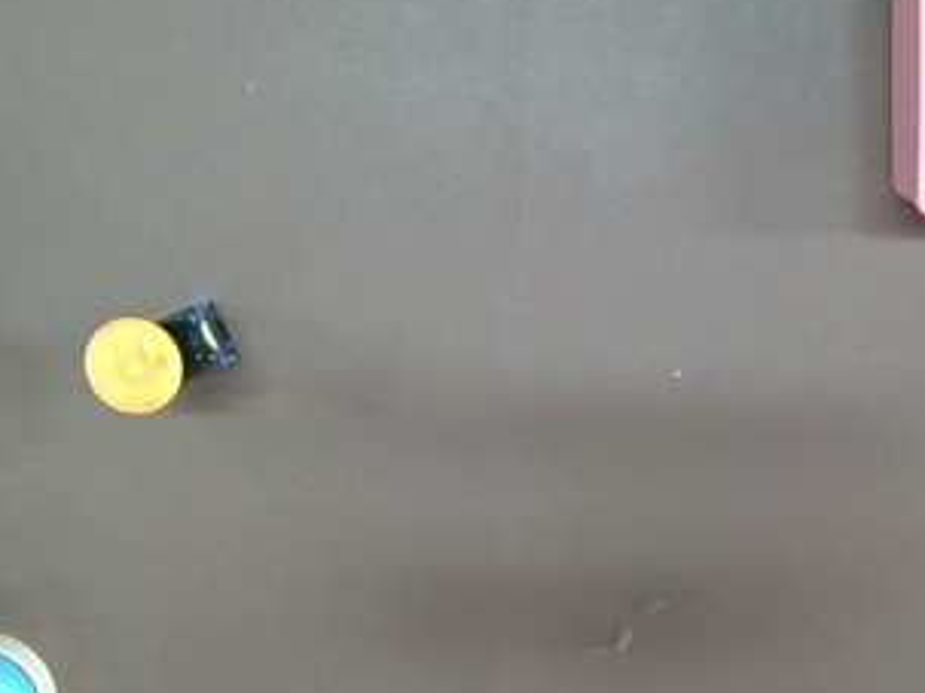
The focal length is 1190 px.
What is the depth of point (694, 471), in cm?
56.1
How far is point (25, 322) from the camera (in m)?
0.543
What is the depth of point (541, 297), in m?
0.542
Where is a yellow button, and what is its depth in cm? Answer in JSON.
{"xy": [132, 361], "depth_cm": 46.9}
